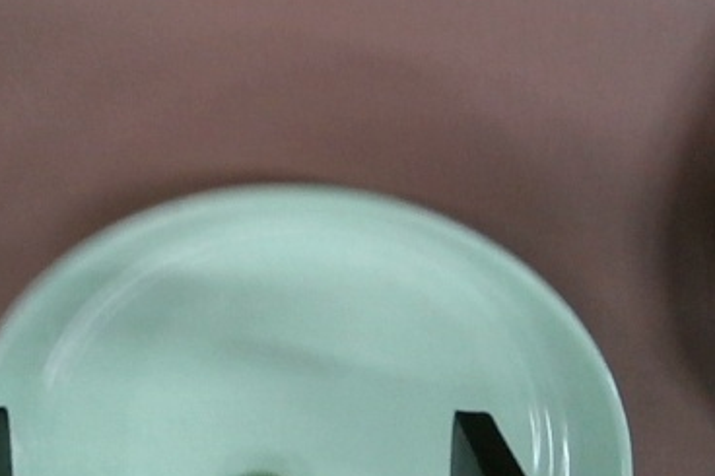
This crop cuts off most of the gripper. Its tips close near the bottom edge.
For the jaws to reach the pale green plate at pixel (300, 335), they need to travel 1.7 cm right, 0.6 cm up and 6.6 cm forward.
